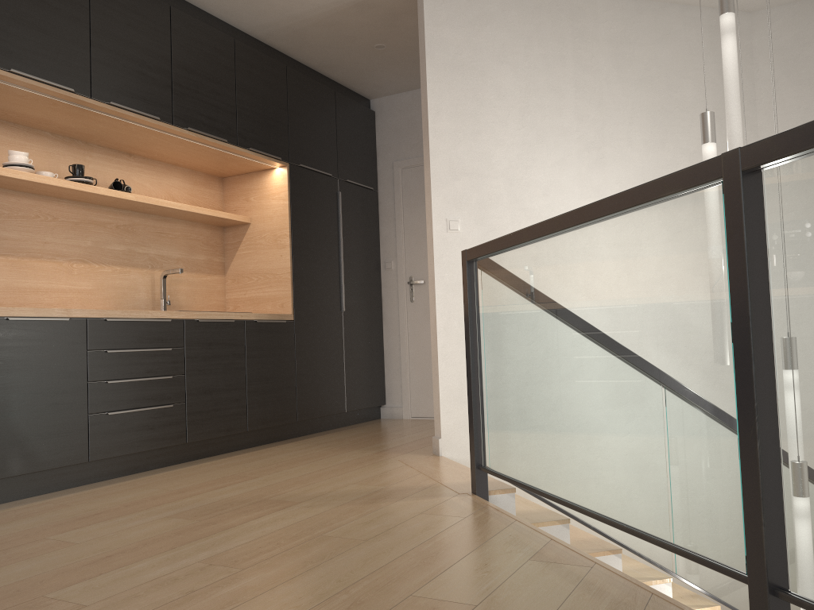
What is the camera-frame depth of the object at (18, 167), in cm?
358.7
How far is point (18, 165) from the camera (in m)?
3.572
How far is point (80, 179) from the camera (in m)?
3.898
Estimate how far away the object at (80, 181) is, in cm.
391.2
